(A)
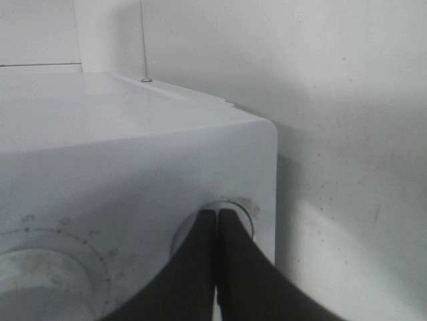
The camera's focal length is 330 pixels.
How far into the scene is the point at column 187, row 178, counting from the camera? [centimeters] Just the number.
11.5
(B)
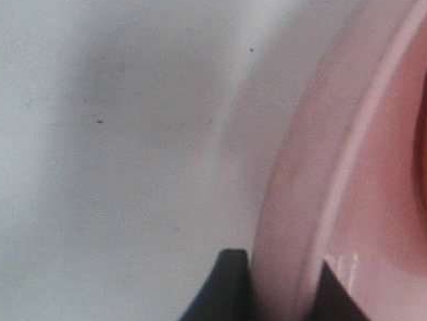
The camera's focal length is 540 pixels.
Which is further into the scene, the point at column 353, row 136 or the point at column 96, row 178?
point at column 96, row 178
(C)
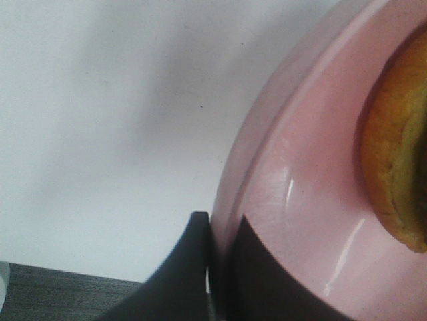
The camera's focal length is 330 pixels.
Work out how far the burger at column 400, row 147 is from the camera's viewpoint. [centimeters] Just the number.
11.4
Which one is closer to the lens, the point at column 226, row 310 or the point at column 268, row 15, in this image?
point at column 226, row 310
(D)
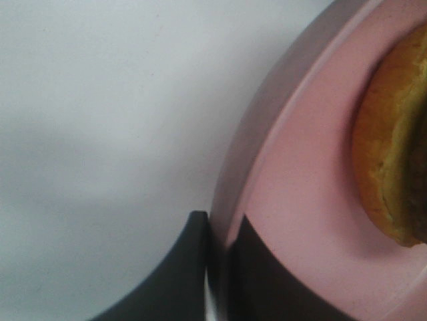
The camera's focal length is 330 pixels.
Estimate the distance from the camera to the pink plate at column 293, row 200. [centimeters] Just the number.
11.9
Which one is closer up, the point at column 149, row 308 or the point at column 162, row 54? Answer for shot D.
point at column 149, row 308
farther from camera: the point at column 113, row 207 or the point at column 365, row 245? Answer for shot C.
point at column 113, row 207
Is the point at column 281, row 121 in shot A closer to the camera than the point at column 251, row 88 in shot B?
Yes.
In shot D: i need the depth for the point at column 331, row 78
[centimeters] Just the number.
10.9
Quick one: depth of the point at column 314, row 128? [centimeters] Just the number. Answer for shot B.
9.2
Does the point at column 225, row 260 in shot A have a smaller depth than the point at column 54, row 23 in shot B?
Yes.
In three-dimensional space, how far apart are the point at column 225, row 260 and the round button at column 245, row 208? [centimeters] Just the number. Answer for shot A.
4.2
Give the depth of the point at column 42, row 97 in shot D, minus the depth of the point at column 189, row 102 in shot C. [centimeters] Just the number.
-4.5
